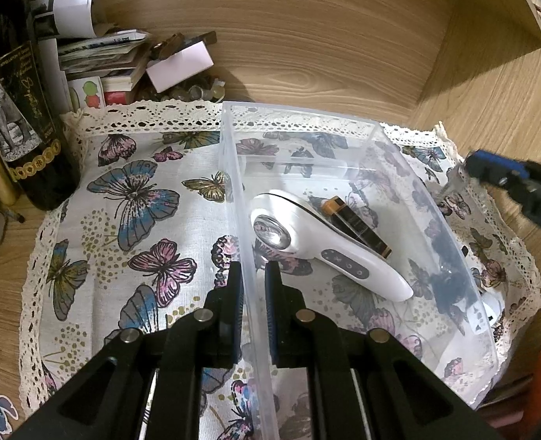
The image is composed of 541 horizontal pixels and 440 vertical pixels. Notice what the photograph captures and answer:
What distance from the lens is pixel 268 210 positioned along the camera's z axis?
6.68 inches

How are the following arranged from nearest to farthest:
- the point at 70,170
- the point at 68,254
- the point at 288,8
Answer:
the point at 68,254
the point at 70,170
the point at 288,8

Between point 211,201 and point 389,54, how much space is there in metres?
0.40

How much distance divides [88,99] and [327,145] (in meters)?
0.26

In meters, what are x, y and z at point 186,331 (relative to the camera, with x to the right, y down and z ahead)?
(-0.027, 0.036, 0.069)

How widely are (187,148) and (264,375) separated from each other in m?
0.22

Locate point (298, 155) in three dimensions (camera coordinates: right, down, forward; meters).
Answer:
(0.031, -0.070, 0.254)

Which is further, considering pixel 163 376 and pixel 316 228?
pixel 316 228

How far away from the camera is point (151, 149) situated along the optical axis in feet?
0.73

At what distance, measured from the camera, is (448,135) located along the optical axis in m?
0.35

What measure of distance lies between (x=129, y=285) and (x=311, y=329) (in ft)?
0.45

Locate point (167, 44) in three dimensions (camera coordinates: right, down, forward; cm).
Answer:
(-10.6, -18.2, 18.4)

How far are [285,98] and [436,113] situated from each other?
315mm

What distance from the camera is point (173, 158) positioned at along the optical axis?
224 millimetres

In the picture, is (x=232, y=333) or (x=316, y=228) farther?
(x=316, y=228)

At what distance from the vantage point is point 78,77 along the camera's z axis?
14.4 cm

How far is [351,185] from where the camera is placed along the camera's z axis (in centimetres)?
26.6

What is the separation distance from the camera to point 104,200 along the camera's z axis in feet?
0.58

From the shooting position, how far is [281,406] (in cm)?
12.2

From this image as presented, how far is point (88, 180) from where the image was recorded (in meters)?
0.19

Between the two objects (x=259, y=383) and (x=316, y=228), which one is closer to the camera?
(x=259, y=383)

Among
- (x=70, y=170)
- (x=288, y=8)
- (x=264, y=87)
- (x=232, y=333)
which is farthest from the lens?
(x=264, y=87)

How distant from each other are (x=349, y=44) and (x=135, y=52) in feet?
1.03
